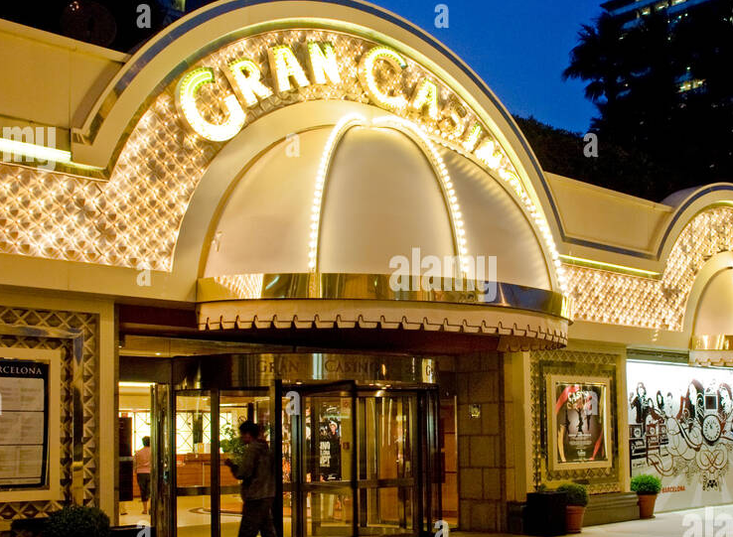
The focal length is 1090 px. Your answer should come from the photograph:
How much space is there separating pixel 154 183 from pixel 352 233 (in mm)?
2433

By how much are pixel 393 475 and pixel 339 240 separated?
4.87m

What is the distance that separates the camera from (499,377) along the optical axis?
1744 cm

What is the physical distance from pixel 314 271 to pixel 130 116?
277 centimetres

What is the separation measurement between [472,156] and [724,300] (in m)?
7.71

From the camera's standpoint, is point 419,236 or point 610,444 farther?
point 610,444

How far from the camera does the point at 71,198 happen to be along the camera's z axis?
12344 mm

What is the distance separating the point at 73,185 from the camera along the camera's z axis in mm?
12389

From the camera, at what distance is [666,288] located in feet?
68.7

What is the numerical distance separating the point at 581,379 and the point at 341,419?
5095mm

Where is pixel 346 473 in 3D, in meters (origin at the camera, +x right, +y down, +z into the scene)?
(-0.29, 2.97, 15.64)

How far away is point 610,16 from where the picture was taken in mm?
50640

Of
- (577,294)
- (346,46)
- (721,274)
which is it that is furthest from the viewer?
(721,274)

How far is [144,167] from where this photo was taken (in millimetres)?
13166

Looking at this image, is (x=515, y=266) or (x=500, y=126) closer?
(x=515, y=266)

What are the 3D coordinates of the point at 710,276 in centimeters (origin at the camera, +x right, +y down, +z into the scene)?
(711, 16, 2202)

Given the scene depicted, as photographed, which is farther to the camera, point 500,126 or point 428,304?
point 500,126

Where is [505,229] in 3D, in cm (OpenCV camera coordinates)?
(187, -52, 1456)

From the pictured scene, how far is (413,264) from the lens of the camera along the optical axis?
13.2 m

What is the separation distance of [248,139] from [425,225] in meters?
2.61

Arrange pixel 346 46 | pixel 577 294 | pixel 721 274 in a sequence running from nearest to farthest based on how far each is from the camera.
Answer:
pixel 346 46 < pixel 577 294 < pixel 721 274

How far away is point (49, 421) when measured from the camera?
1196cm

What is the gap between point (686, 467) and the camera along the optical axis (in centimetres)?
2156
